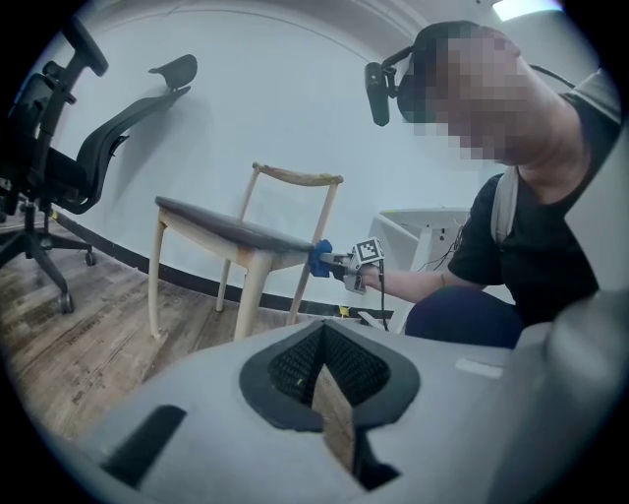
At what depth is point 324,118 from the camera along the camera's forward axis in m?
0.734

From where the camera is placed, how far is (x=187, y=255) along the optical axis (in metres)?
0.604

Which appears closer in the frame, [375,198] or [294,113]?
[294,113]

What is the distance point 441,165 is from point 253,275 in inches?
77.76

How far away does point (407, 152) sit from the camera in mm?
989

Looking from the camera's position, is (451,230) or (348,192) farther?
(348,192)

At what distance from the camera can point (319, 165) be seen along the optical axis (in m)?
0.775

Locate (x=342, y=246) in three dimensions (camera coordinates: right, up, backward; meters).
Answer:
(0.152, 0.022, -0.900)

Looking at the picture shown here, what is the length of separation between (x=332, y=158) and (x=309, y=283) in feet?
2.476

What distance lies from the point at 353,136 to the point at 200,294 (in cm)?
128.9

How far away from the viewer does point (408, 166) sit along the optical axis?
1009mm

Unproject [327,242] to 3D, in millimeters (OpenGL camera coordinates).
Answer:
(32, 24, -472)

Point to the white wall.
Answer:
[294,98]

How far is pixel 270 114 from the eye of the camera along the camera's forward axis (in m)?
0.632

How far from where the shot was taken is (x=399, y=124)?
0.930 m

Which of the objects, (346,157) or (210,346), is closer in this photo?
(210,346)

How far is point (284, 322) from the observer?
27.68 inches

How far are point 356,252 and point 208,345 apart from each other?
0.567m

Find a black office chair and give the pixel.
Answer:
(67, 174)
